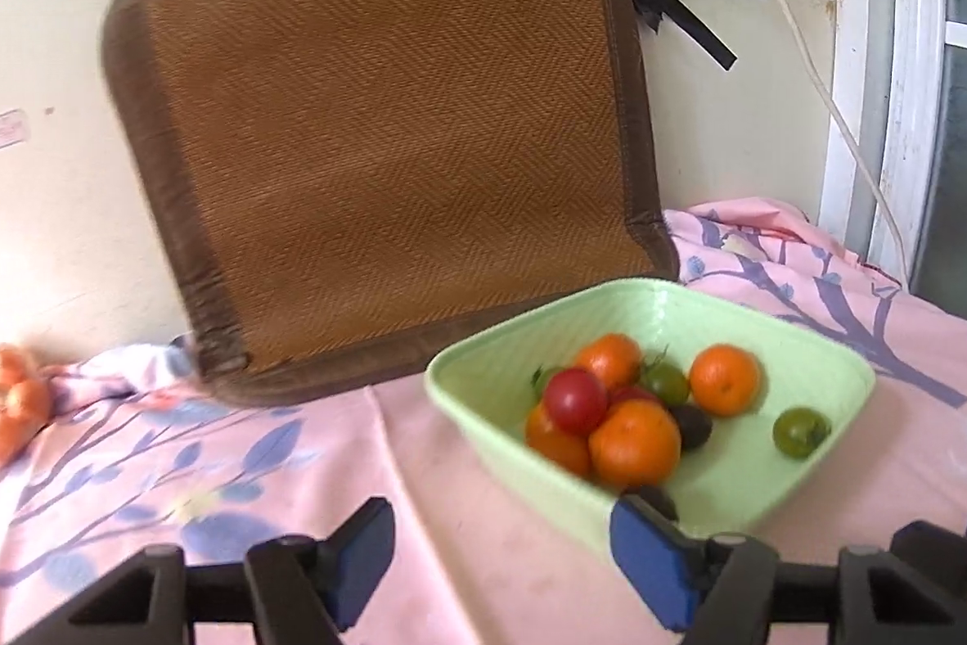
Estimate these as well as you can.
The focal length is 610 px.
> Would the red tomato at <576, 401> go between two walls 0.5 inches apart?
no
